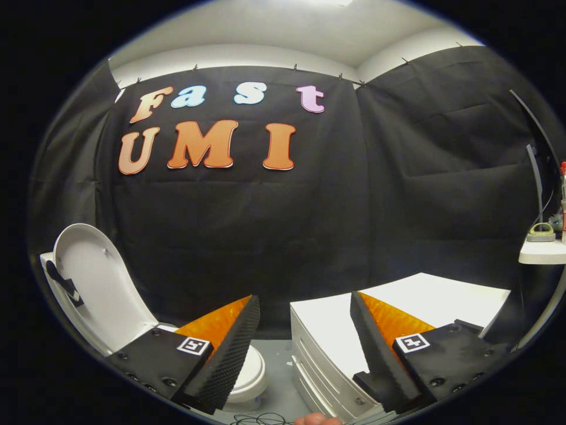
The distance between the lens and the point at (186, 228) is 1095mm.
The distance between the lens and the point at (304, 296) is 1189mm.
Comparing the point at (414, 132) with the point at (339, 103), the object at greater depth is the point at (339, 103).
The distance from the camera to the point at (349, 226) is 1252mm.
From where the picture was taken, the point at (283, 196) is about 1190mm away.
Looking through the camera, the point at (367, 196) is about 1276mm away.
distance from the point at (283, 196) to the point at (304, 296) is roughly 783mm
